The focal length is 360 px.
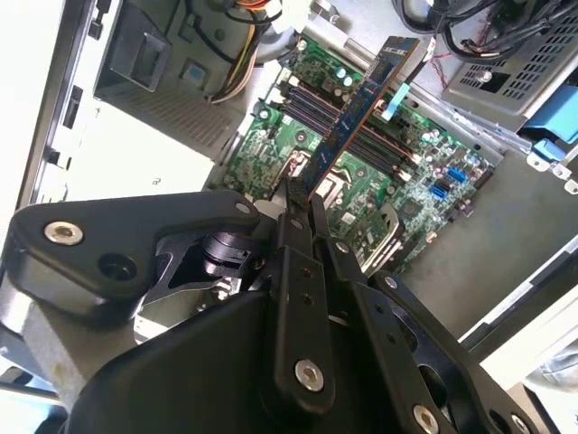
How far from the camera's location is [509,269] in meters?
0.305

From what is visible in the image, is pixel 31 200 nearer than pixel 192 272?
No

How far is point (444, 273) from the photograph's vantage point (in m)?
0.377

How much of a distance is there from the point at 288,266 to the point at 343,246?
0.043m

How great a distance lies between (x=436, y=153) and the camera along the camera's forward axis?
36.9 cm

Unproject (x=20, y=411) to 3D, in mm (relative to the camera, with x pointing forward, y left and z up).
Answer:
(1664, 1257, -917)

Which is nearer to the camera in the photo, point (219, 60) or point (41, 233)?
point (41, 233)

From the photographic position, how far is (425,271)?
404 mm

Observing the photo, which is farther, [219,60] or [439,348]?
[219,60]

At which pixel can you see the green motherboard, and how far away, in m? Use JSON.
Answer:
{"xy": [433, 154], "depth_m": 0.370}

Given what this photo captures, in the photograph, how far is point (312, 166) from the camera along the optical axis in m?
0.162

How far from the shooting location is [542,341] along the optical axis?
0.274m

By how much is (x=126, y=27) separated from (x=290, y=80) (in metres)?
0.157

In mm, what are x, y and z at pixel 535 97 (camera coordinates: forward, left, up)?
(226, -158, 76)

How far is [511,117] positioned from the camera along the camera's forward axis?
0.784 ft

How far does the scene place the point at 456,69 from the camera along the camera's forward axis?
347 millimetres

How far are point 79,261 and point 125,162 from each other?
18.7cm

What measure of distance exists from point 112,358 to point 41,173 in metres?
0.214
